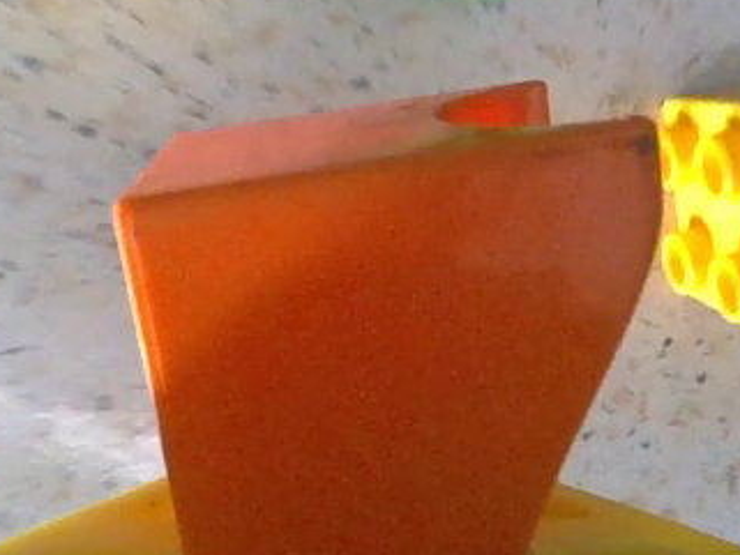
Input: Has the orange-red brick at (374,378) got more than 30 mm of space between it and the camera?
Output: Yes
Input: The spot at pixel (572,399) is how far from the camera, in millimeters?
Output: Approx. 67 mm
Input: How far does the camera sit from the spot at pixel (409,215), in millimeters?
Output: Approx. 60 mm
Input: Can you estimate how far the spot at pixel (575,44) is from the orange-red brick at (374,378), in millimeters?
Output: Approx. 88 mm
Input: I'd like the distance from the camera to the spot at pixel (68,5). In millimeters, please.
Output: Approx. 128 mm
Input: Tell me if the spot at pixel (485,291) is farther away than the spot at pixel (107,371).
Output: No
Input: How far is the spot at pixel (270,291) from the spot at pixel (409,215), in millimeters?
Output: Approx. 11 mm
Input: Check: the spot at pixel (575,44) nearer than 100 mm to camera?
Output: No
